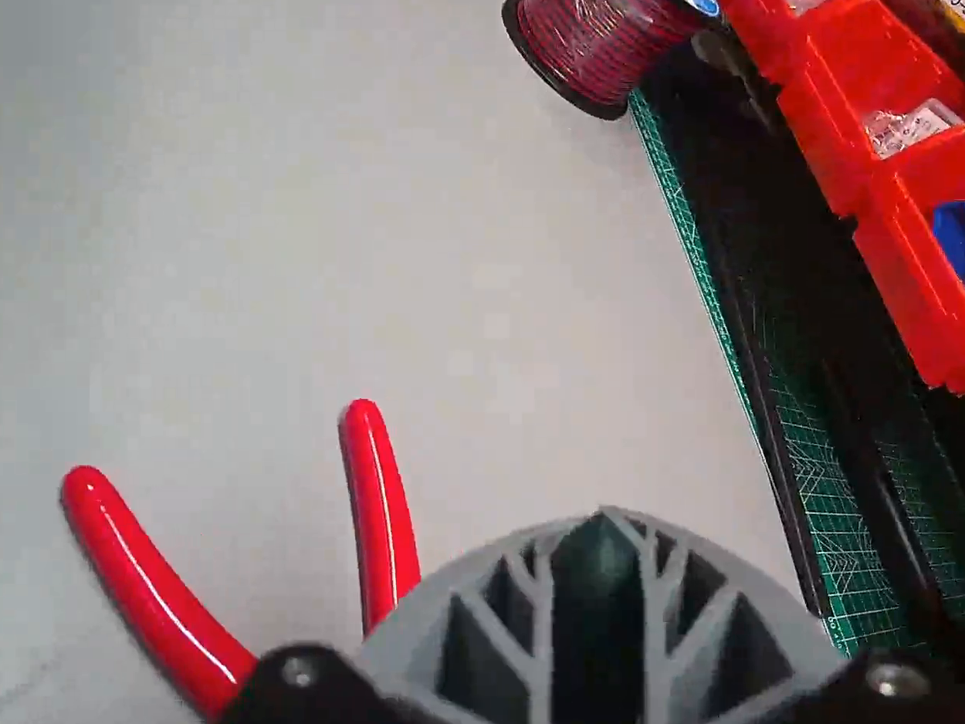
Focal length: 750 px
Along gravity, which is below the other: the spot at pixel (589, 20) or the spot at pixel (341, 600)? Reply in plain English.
It's the spot at pixel (341, 600).
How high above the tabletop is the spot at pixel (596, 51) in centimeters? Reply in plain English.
Its height is 3.1 cm.
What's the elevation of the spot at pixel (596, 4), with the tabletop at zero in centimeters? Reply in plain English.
It's 4.9 cm up.
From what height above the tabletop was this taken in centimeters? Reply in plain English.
The camera is at 17.6 cm.
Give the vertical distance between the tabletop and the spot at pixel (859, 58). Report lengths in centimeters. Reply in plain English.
It's 12.8 cm up.
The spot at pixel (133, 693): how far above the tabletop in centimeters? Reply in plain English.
Its height is 0.0 cm.
